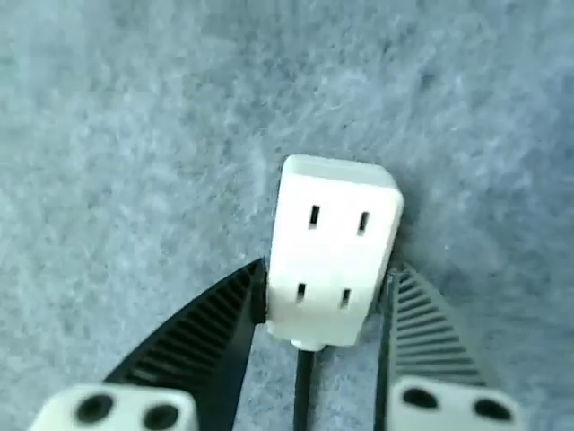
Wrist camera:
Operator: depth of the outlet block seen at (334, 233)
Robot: I'd say 10.3 cm.
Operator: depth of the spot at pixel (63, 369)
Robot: I'd say 15.3 cm.
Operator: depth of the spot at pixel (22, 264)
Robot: I'd say 13.6 cm.
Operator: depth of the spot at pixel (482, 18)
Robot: I'd say 9.6 cm.
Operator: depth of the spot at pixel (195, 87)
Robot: I'd say 10.8 cm.
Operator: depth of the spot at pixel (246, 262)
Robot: I'd say 12.8 cm.
